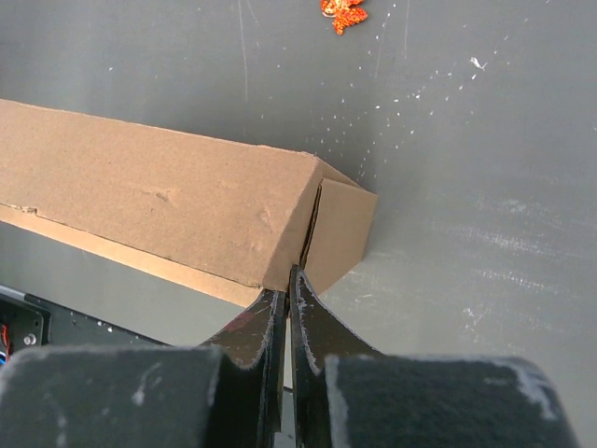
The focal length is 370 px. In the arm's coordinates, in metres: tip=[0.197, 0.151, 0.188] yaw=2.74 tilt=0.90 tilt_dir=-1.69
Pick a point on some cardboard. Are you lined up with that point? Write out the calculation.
Cardboard: at (212, 215)
Where the gripper would land if it went straight down: (356, 247)
Gap right in the image ≈ -0.031 m
Gap up in the image ≈ 0.025 m
Image right, in the arm's axes = (cos(yaw), sin(yaw)) = (cos(2.74), sin(2.74)) = (-0.920, 0.391)
Image up, in the arm's axes = (-sin(yaw), cos(yaw)) = (-0.391, -0.920)
Move = gap right · image right + gap up · image up = -0.031 · (-0.920, 0.391) + 0.025 · (-0.391, -0.920) = (0.019, -0.035) m
New position = tip + move = (0.197, 0.151) + (0.019, -0.035) = (0.216, 0.116) m
Length of the move = √(0.019² + (-0.035)²) = 0.040 m
Lined up (within 0.02 m)? 0.040 ≥ 0.02, so no
